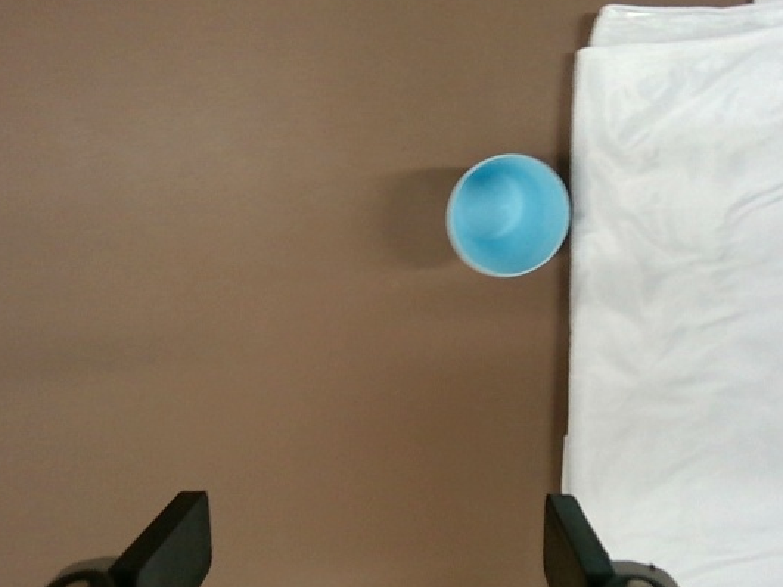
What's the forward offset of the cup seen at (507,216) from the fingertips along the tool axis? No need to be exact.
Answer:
approximately 0.28 meters
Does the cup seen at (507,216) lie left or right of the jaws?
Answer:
right
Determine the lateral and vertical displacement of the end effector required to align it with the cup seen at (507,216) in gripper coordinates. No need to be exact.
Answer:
0.08 meters right and 0.11 meters up
